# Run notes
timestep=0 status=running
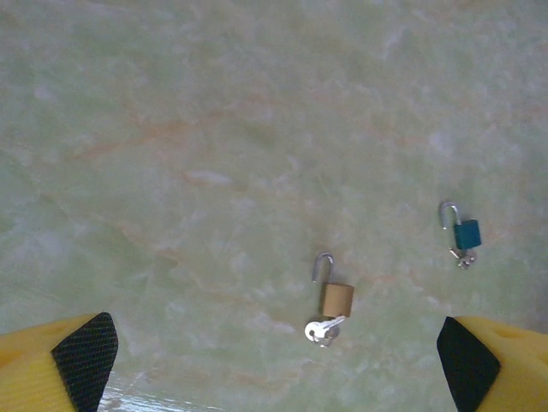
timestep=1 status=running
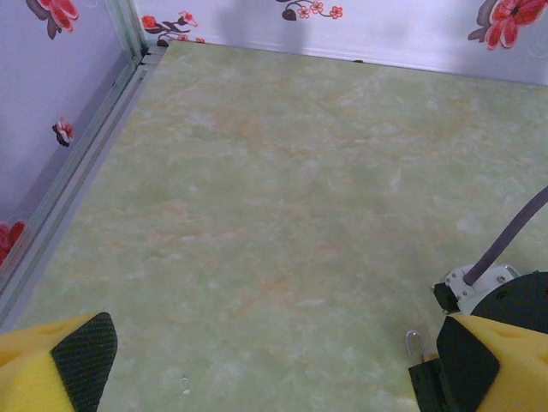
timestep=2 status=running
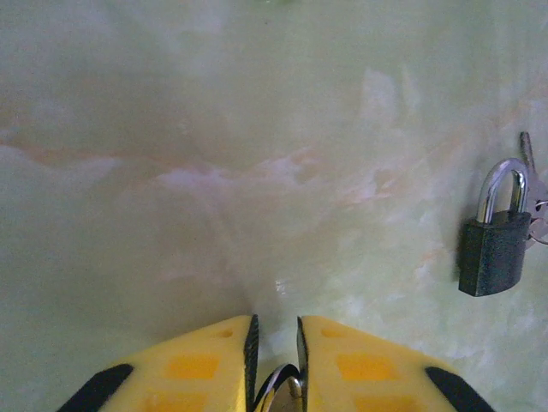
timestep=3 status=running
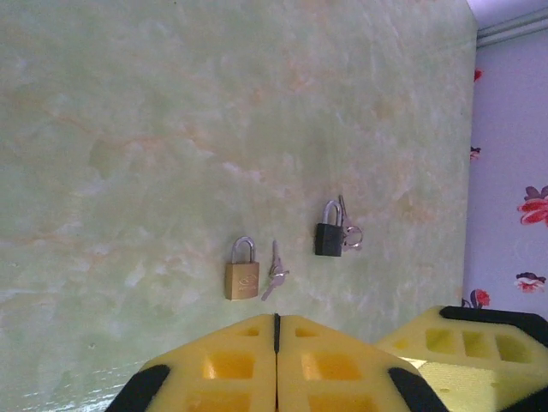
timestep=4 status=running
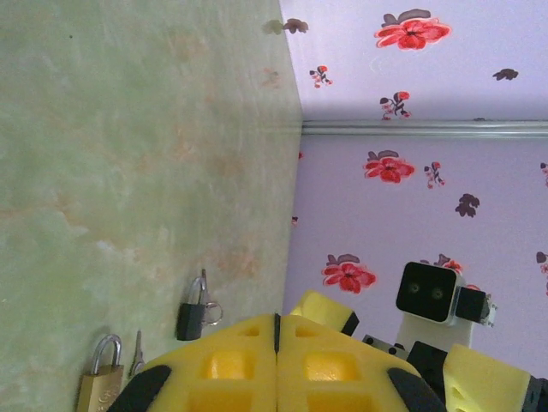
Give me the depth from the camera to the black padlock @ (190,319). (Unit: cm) around 26.7 cm
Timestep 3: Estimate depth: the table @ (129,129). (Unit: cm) around 18.2 cm
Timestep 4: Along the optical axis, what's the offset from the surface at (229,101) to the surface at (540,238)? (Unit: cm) around 35.5 cm
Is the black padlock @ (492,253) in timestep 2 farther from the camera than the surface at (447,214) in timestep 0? no
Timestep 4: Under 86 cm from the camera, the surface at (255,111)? yes
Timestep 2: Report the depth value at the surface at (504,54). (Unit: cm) around 12.0 cm
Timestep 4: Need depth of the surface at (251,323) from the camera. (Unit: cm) around 8.3 cm
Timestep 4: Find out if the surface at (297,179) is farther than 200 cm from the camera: no
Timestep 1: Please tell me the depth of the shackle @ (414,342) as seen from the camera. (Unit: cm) around 34.2 cm
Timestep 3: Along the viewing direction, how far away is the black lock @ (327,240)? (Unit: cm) around 29.6 cm
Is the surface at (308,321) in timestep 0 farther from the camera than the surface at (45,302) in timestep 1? no
